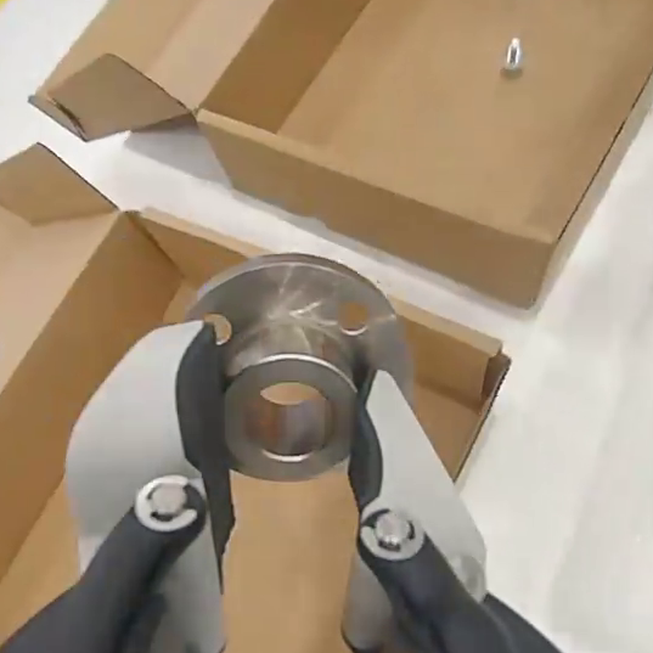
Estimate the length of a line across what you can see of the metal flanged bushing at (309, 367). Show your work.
Actual size ≈ 4.8 cm
Edge pixels: (274, 255), (339, 462)
Size in pixels = √((339 - 274)² + (462 - 255)²) = 217 px
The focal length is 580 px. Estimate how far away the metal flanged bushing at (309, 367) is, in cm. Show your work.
Distance = focal length × actual size / size in pixels = 580 × 4.8 / 217 = 12.8 cm
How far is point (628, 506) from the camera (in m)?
0.274
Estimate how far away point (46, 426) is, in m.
0.332
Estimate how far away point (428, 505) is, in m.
0.095
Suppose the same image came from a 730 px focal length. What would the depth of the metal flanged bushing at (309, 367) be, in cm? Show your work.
Distance = focal length × actual size / size in pixels = 730 × 4.8 / 217 = 16.1 cm
